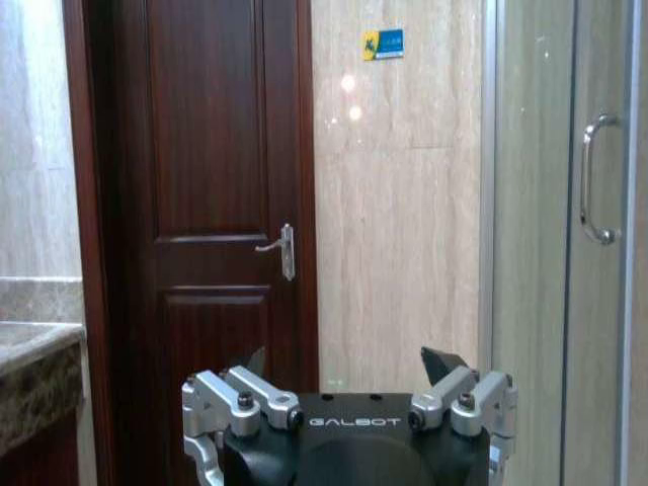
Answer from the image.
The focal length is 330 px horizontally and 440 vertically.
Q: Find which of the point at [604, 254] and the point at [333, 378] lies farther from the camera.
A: point at [333, 378]
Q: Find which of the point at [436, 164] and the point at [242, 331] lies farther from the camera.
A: point at [242, 331]
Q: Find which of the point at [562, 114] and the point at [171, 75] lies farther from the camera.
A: point at [171, 75]
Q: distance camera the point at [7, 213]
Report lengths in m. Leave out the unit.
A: 1.168
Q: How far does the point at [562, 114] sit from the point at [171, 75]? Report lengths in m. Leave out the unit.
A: 1.181
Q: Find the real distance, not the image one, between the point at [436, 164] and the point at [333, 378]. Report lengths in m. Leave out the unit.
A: 0.600
